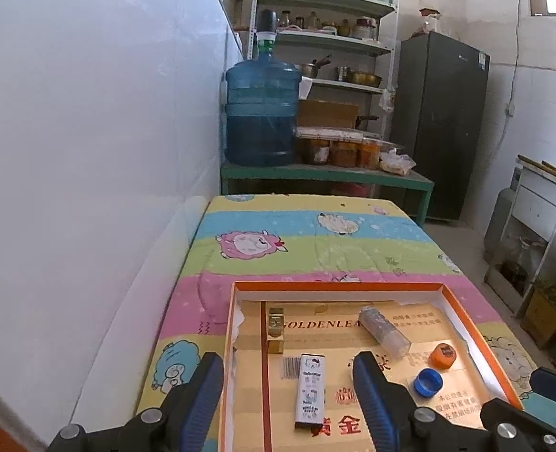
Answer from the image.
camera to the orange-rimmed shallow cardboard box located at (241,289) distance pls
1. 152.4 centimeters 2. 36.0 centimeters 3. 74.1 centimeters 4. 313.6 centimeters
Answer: 2
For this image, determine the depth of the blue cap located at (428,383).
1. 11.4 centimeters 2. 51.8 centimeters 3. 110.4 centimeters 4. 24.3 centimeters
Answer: 4
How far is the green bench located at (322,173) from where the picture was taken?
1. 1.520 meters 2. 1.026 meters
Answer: 2
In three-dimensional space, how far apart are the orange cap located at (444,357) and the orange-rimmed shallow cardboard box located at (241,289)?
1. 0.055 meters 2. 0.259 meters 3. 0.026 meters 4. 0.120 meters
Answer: 2
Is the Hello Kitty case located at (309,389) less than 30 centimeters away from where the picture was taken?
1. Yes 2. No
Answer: 1
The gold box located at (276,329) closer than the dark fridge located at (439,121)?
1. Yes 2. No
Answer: 1
